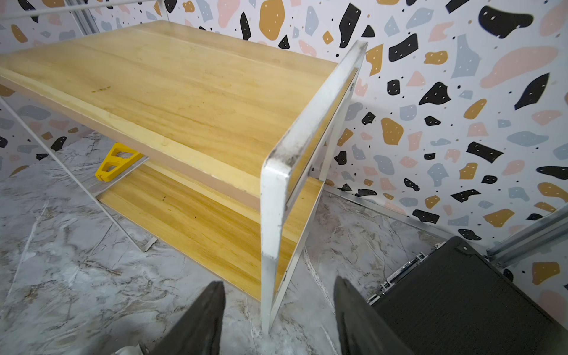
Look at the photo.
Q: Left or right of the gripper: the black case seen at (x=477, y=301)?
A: right
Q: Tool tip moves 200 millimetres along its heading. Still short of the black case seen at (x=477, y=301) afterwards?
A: no
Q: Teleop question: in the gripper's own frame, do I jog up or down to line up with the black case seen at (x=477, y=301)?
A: down
